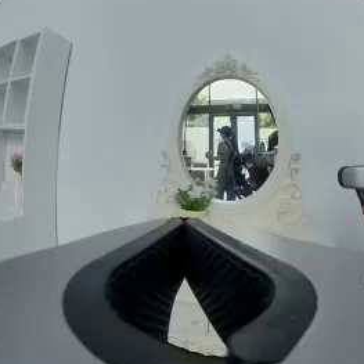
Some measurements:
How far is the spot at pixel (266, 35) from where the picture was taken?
30.5 inches.
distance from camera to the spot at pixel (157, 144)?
41.1 inches.
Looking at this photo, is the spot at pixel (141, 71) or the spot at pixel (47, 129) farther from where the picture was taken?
The spot at pixel (47, 129).
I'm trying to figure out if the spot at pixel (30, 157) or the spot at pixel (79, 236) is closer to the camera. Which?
The spot at pixel (30, 157).
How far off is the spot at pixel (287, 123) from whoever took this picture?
32.3 inches.
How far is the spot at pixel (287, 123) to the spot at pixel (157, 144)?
24.8 inches.
